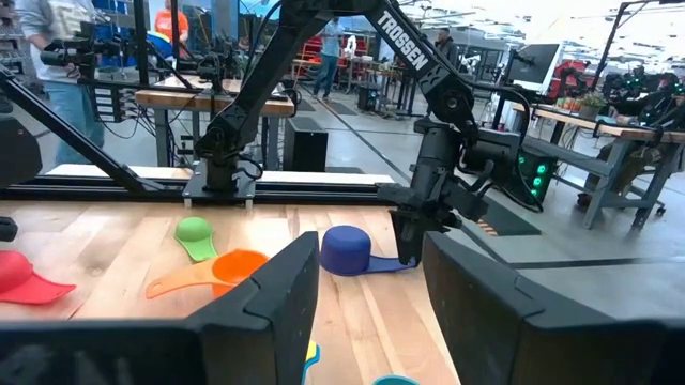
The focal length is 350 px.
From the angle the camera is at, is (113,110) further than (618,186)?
No

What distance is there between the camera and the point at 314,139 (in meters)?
2.517

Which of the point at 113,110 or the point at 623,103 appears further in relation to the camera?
the point at 623,103

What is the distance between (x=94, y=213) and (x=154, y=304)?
0.880 feet

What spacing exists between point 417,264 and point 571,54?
4.356 metres

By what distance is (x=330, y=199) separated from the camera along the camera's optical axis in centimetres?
69.3

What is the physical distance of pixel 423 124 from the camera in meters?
0.520

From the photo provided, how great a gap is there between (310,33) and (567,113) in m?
3.400

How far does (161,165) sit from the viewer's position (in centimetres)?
184.8

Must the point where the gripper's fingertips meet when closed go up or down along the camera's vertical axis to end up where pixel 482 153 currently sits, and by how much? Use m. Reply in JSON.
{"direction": "up", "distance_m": 0.070}

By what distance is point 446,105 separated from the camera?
1.579 ft

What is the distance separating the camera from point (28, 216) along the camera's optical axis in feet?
1.719

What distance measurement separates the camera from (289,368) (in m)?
0.072

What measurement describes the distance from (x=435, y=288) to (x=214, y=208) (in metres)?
0.587

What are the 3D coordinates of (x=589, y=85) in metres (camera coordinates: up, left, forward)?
(1.031, -2.434, 3.380)

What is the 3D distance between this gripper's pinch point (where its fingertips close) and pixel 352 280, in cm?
37.7

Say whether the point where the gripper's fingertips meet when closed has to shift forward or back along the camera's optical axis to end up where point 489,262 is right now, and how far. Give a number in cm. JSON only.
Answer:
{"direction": "back", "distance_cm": 2.8}

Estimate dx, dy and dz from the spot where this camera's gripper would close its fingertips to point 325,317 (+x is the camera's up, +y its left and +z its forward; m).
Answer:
(-0.129, 0.029, 0.291)

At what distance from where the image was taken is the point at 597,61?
3548 millimetres

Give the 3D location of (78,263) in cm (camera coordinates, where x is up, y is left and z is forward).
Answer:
(-9.4, 33.5, 43.7)

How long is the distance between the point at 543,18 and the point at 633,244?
288.2 centimetres

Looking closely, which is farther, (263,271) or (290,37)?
(290,37)

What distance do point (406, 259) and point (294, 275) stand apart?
1.456 feet

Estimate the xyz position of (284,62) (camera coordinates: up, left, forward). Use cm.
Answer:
(20.3, 9.2, 55.1)

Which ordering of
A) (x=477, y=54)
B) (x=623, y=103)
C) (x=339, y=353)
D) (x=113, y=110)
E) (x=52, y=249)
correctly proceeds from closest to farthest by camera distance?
(x=339, y=353)
(x=52, y=249)
(x=113, y=110)
(x=623, y=103)
(x=477, y=54)

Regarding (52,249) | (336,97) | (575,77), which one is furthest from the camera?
(336,97)

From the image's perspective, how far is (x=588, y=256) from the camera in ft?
8.030
